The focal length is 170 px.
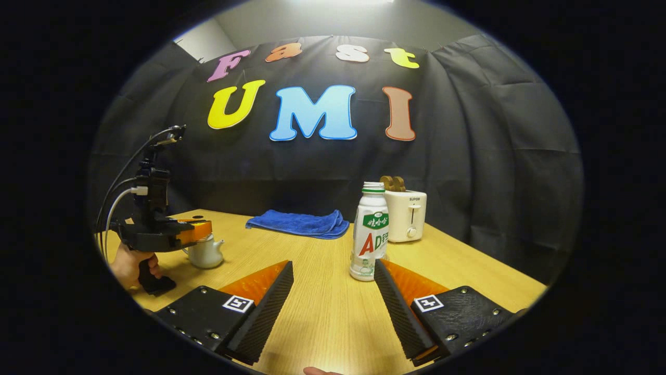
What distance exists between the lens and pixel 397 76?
611 millimetres

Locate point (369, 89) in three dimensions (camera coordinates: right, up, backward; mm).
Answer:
(164, 534, -616)

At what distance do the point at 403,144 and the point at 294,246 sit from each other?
614 millimetres

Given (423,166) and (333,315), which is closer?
(333,315)

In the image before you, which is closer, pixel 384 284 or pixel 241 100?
pixel 384 284

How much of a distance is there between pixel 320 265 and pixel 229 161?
64.0cm

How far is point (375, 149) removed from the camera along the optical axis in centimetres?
64.3

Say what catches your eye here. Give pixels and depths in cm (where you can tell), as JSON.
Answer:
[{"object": "upright water bottle", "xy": [370, 232]}, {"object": "teapot", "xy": [205, 253], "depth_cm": 23.0}]

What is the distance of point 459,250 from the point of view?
34.7cm

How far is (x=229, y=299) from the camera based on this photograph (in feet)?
0.199

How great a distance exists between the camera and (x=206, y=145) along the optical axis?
0.622m

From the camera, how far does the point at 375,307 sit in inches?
7.26

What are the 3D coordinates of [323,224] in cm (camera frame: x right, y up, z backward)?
(-3.4, -12.3, -53.8)

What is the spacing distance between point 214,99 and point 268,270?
39.65 inches

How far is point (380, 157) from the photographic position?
65.0 cm

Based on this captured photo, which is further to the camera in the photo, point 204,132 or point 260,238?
point 204,132

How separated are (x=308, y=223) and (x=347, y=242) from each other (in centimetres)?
15.3

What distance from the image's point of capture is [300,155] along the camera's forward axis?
25.02 inches
